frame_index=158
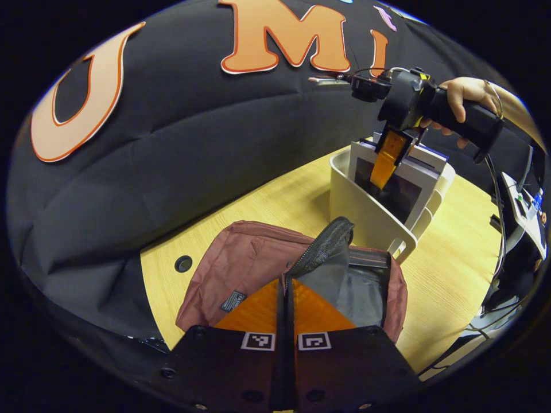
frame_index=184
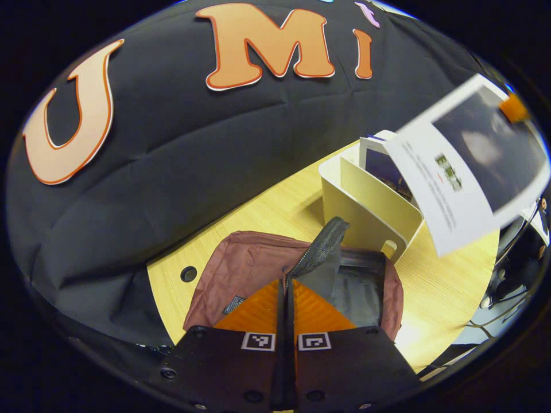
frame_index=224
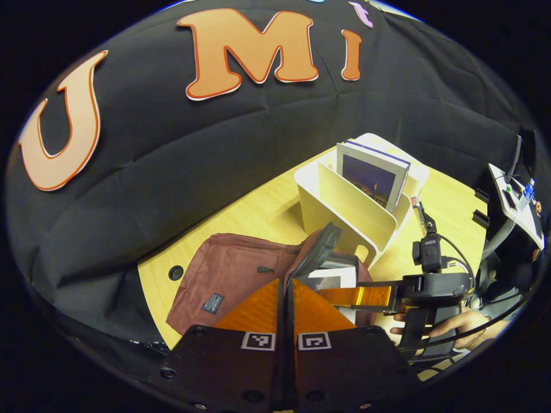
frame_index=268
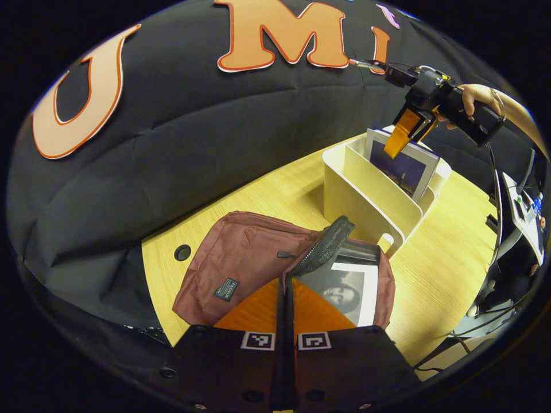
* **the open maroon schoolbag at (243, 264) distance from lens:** 0.329 metres
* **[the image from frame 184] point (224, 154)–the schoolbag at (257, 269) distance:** 0.293 metres
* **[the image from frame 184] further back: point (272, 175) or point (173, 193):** point (272, 175)
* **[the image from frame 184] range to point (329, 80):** 0.421 metres
